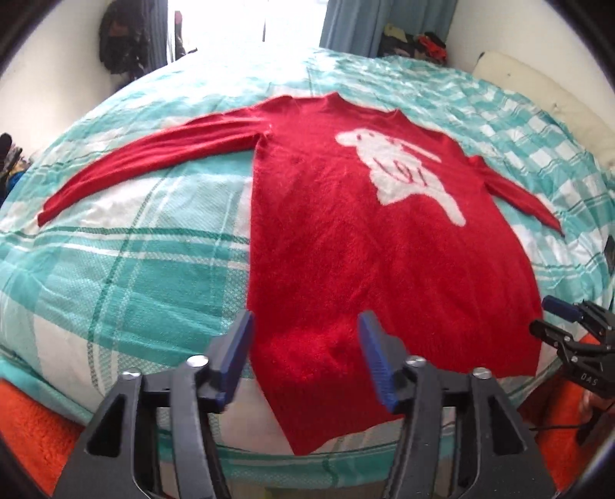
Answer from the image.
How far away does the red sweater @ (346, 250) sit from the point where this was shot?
16.5 centimetres
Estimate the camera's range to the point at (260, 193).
19.1 centimetres
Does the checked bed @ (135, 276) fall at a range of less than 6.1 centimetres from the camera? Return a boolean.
False
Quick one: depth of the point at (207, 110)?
31.7 centimetres
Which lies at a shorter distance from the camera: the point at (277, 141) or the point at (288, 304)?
The point at (288, 304)
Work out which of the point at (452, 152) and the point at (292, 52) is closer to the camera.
The point at (452, 152)
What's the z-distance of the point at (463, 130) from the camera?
51.2 centimetres
